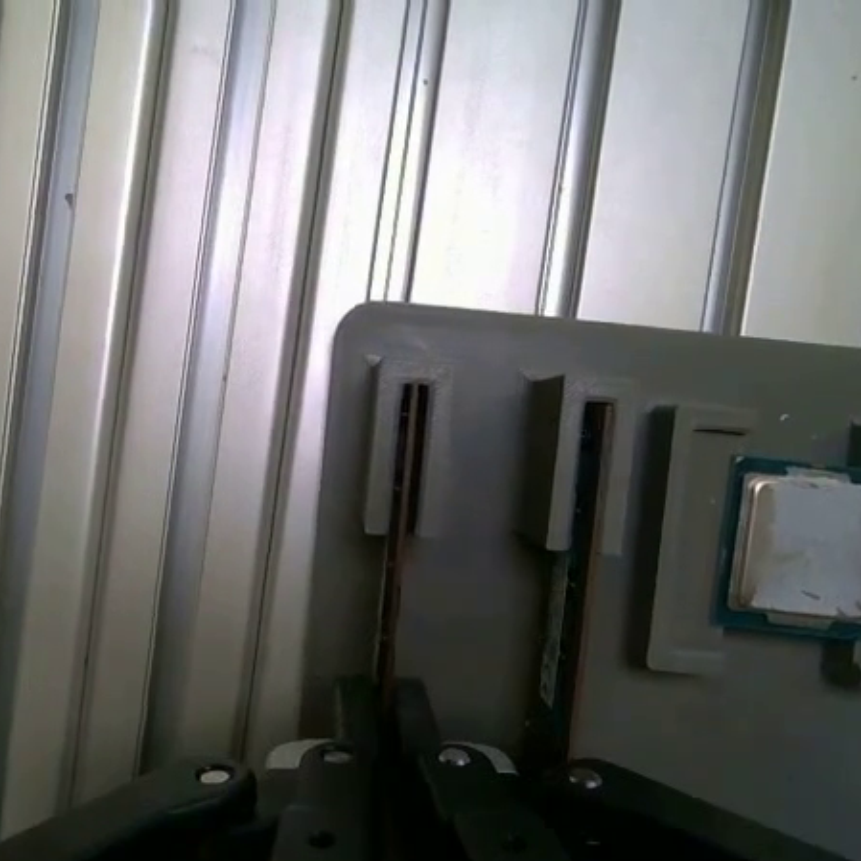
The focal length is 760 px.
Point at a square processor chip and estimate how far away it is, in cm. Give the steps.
Location: (804, 541)
Endpoints: (796, 633), (815, 467)
Size in the image = sqrt((815 - 796)**2 + (633 - 467)**2) = 167 px
Actual size ~ 3.6 cm
Depth = focal length * actual size / size in the image = 760 * 3.6 / 167 = 16.4 cm
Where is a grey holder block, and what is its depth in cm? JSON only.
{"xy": [683, 637], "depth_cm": 16.2}
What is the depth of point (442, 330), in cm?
16.7
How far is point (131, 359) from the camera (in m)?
0.172
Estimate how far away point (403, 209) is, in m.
0.171
